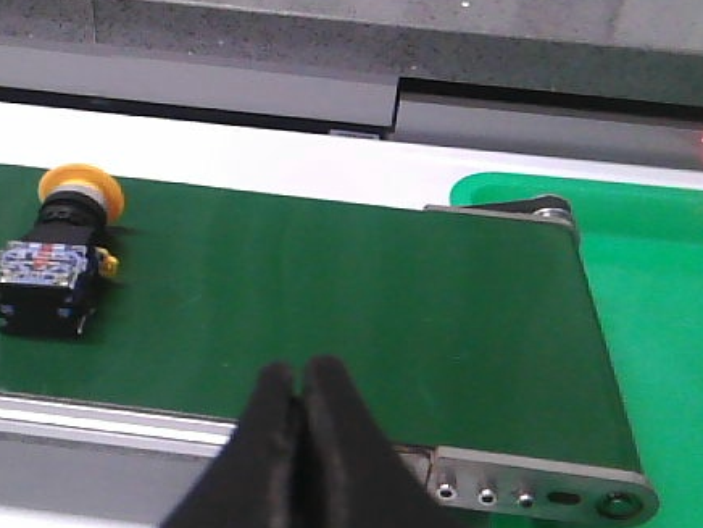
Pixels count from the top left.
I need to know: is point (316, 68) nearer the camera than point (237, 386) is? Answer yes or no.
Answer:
No
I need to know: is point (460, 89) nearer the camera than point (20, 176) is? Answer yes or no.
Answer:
No
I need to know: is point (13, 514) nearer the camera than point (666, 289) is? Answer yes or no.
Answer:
Yes
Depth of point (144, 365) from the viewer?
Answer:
About 0.314 meters
